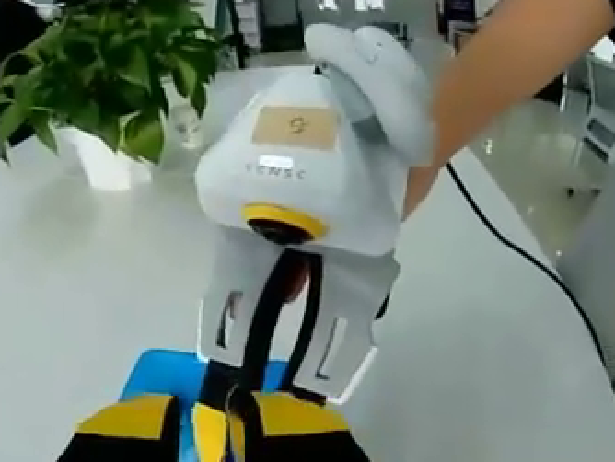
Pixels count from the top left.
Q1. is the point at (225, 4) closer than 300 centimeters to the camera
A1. Yes

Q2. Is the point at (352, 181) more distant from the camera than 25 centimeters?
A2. No

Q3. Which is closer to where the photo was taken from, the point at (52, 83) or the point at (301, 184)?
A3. The point at (301, 184), I think.

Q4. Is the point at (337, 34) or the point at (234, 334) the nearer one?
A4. The point at (337, 34) is in front.

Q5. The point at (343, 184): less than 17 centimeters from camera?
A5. Yes

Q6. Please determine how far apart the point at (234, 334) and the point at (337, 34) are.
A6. Around 12.6 centimeters.

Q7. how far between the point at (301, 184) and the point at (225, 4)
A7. It comes to 185.4 centimeters.

